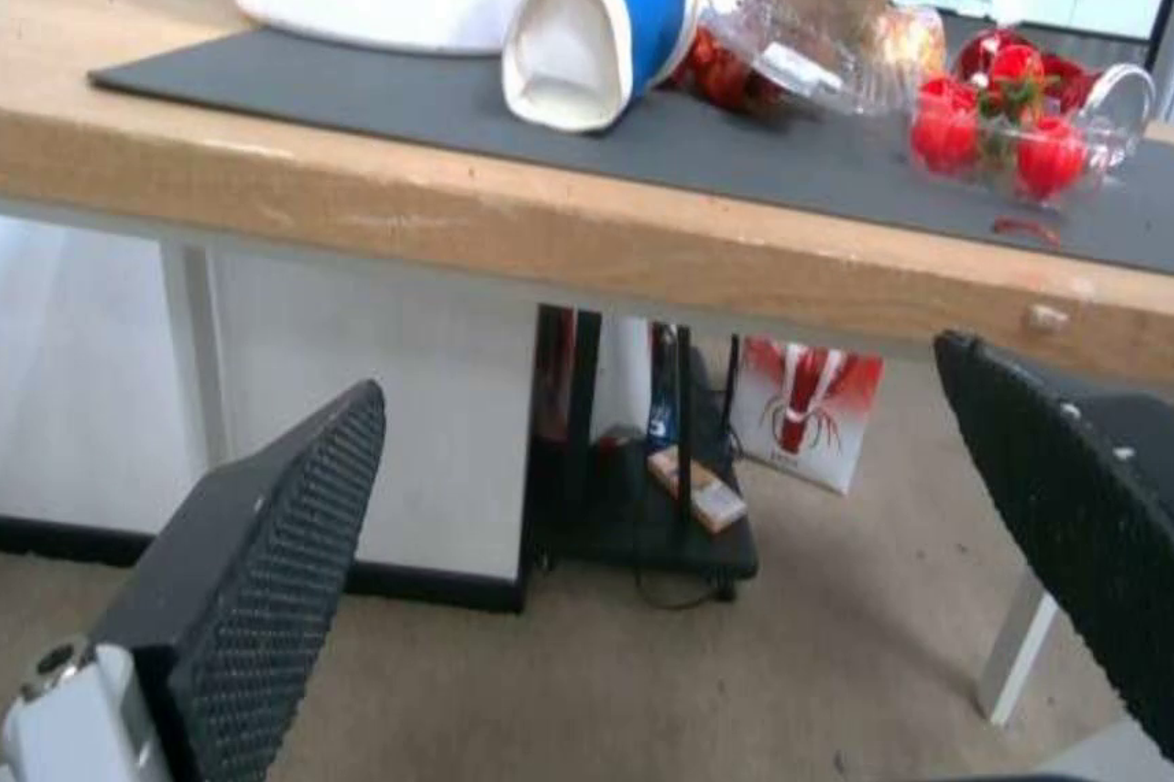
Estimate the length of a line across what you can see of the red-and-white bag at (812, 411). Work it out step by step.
Real size ≈ 27.5 cm
Edges: (736, 391), (865, 426)
Size in pixels = √((865 − 736)² + (426 − 391)²) = 134 px
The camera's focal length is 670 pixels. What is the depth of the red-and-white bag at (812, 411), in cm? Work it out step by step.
Depth = focal length × real size / size in pixels = 670 × 27.5 / 134 = 137.5 cm
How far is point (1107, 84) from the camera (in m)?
0.398
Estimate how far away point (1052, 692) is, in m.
1.125
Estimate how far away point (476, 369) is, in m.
0.933
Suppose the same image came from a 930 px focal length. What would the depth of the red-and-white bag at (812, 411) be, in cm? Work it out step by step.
Depth = focal length × real size / size in pixels = 930 × 27.5 / 134 = 190.9 cm
